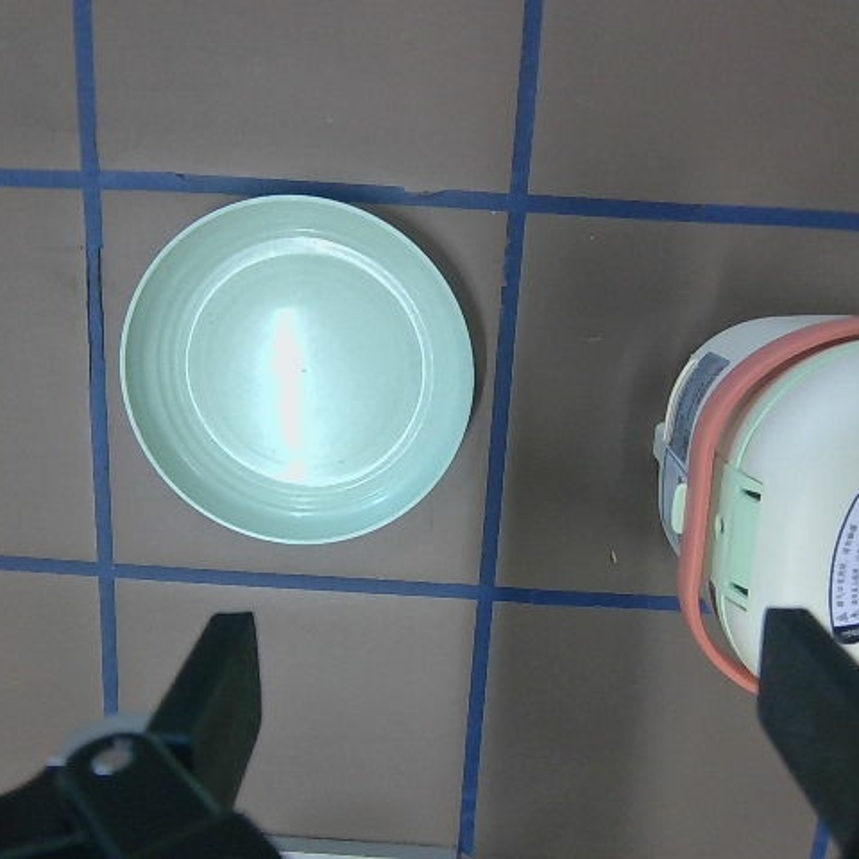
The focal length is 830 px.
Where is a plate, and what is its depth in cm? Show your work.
Pixel: (296, 353)
Edge pixels: (120, 370), (473, 370)
Span in pixels = 473 − 120 = 353 px
Real span ≈ 20.5 cm
Distance from the camera = focal length × real span / span in pixels = 830 × 20.5 / 353 = 48.2 cm
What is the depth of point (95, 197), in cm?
47.8
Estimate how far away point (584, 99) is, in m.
0.46
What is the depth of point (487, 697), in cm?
52.6
